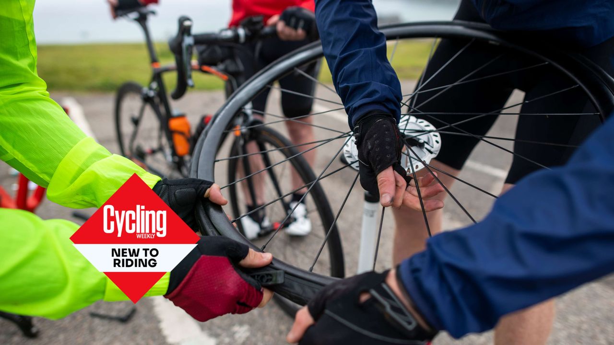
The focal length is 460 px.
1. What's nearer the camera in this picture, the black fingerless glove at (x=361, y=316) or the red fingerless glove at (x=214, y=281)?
the black fingerless glove
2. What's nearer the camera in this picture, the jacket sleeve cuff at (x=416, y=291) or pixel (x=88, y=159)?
the jacket sleeve cuff at (x=416, y=291)
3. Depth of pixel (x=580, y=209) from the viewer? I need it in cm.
45.9 cm
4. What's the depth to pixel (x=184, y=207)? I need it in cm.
70.1 cm
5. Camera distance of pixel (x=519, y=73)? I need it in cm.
88.1 cm
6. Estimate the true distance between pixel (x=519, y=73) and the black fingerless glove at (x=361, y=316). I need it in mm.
606 mm
